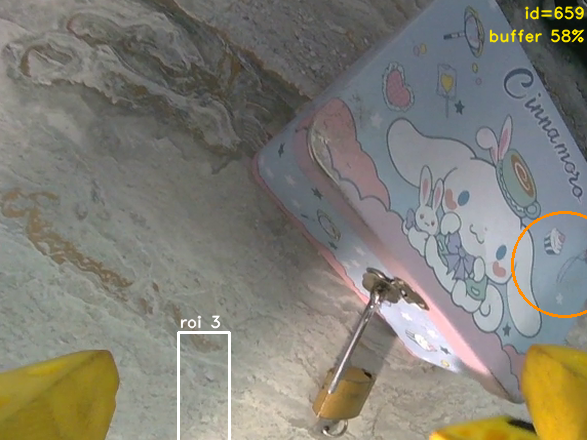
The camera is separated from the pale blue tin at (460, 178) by 17.6 cm.
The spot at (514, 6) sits 30.4 cm from the camera.
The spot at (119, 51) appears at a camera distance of 19.0 cm.
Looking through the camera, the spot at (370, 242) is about 16.7 cm away.
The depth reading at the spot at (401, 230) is 16.2 cm.
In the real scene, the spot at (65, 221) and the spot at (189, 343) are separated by 8.0 cm, point to point.
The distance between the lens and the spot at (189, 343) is 20.0 cm.
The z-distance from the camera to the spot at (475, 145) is 18.0 cm.
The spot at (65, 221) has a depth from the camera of 18.0 cm.
